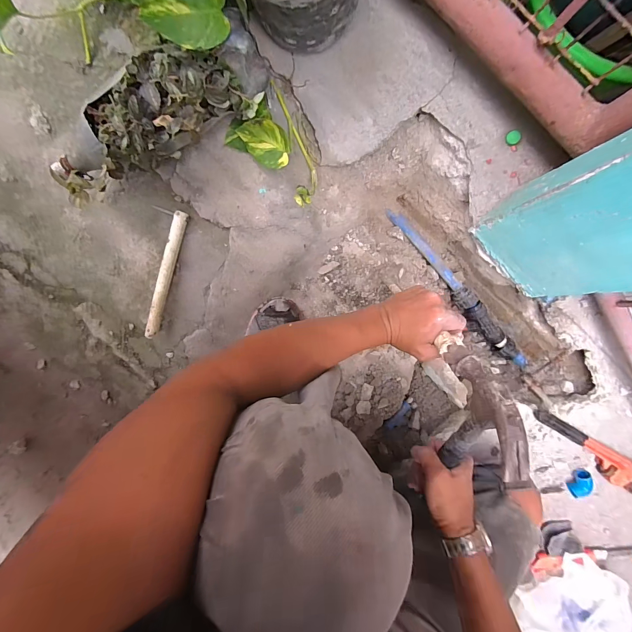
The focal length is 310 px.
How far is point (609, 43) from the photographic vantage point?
1.351 feet

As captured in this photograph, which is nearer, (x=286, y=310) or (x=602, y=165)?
(x=602, y=165)

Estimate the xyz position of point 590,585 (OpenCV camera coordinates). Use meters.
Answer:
(0.521, 0.512, 0.597)

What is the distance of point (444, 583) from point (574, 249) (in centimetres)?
47.7

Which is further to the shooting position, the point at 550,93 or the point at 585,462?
the point at 585,462

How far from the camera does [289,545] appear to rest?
0.139 meters

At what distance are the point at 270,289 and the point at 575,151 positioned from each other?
484 mm

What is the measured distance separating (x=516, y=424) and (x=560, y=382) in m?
0.455

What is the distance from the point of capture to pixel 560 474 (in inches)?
23.85

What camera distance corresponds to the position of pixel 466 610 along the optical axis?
1.156 feet

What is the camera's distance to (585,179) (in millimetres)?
332

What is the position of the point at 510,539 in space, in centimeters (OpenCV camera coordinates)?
(28.6, 32.9, 46.2)

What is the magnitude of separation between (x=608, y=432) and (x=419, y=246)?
1.627 feet

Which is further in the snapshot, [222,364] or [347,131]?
[347,131]

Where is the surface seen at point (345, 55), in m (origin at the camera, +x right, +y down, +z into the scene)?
(0.043, -0.386, 0.464)

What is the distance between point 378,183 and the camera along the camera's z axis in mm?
560

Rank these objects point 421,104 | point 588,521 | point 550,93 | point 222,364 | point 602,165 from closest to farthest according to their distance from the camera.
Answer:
point 222,364 → point 602,165 → point 550,93 → point 421,104 → point 588,521

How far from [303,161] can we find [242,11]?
0.193 meters

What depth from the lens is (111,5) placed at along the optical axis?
1.564 ft

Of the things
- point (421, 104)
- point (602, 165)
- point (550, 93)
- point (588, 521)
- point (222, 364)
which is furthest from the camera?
point (588, 521)

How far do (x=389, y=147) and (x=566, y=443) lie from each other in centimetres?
63.8

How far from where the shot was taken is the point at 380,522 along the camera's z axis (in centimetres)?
15.4

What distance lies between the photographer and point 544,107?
403 millimetres
